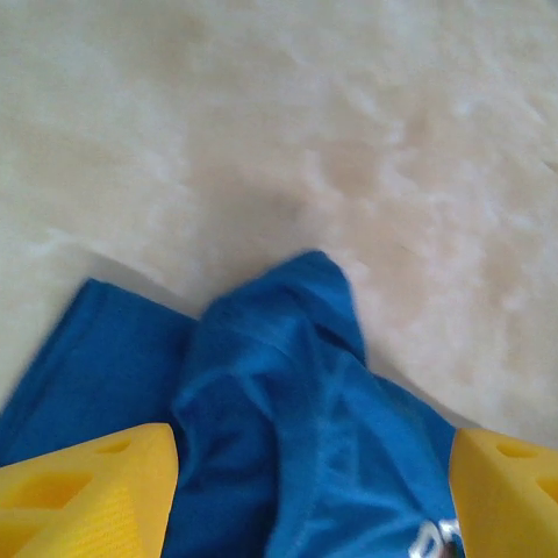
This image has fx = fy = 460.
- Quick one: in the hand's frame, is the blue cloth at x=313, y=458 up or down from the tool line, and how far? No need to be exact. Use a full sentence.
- In the end effector's frame, the vertical correction needed to align with the blue cloth at x=313, y=458 is 8cm down.
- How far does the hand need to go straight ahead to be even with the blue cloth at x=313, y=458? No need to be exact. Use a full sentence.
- The remaining forward travel before the fingers are even with the blue cloth at x=313, y=458 is 7cm.
